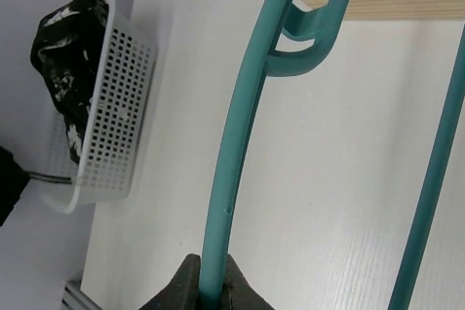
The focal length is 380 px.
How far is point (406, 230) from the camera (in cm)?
30.6
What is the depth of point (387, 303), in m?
0.311
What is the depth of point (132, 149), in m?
0.658
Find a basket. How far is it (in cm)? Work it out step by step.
Location: (101, 176)
Edge pixels: (77, 204), (115, 12)
Size in pixels = sqrt((115 - 77)**2 + (204 - 12)**2) = 196 px
Real size ~ 29.8 cm
Depth = focal length * real size / size in pixels = 380 * 29.8 / 196 = 57.8 cm
